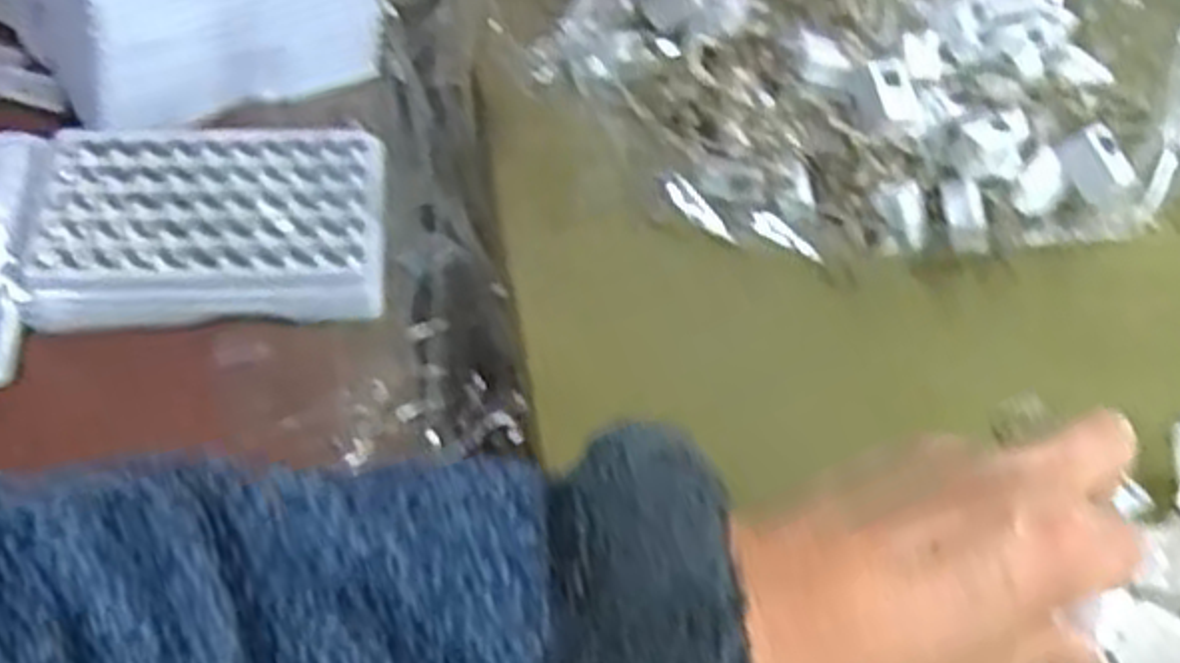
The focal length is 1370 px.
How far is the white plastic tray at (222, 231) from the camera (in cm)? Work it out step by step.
Opposite edges: (22, 238), (386, 231)
Physical size: about 14.2 cm
Size in the image = sqrt((386 - 22)^2 + (238 - 231)^2) = 364 px
Depth = focal length * physical size / size in the image = 1370 * 14.2 / 364 = 53.4 cm
